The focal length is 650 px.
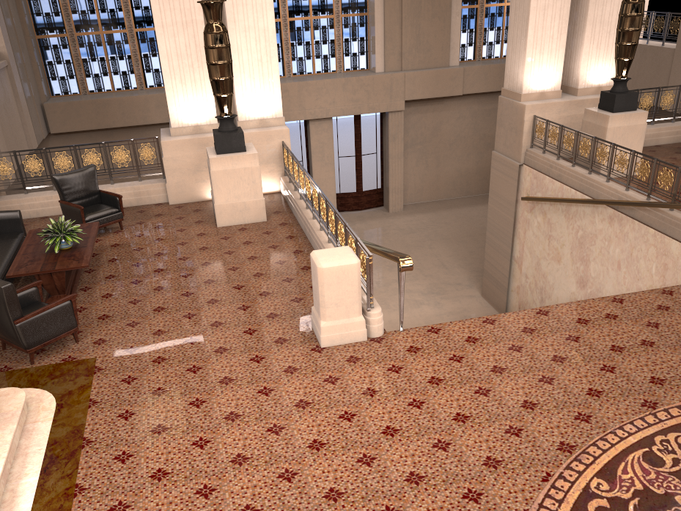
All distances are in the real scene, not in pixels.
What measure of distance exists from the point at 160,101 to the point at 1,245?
361 inches

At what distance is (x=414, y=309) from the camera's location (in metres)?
13.0

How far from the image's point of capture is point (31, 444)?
475 centimetres

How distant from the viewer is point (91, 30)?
16.0m

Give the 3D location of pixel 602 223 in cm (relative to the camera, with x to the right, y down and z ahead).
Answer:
(371, -44, 934)

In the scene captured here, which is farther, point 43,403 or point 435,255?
point 435,255

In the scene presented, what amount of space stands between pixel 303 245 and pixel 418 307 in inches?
209

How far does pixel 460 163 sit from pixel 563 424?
49.5 ft

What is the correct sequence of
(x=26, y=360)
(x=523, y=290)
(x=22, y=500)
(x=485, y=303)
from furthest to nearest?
1. (x=485, y=303)
2. (x=523, y=290)
3. (x=26, y=360)
4. (x=22, y=500)

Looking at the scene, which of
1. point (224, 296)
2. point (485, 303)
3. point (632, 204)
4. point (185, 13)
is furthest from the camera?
point (485, 303)

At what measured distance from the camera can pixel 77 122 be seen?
1577cm

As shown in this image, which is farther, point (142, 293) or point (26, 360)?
point (142, 293)

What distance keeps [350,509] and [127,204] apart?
293 inches

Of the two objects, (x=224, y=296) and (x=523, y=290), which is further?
(x=523, y=290)

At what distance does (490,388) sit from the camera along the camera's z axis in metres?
5.21

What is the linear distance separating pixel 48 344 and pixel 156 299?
1.37m

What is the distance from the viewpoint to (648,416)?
479 centimetres

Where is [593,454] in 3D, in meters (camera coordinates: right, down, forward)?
(1.78, 1.39, 4.42)

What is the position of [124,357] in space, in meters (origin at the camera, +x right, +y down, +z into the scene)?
(-2.01, 0.94, 5.92)

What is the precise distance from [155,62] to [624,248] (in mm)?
12307

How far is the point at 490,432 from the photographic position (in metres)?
4.68

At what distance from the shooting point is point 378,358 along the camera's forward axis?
5714mm

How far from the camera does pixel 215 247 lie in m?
8.41
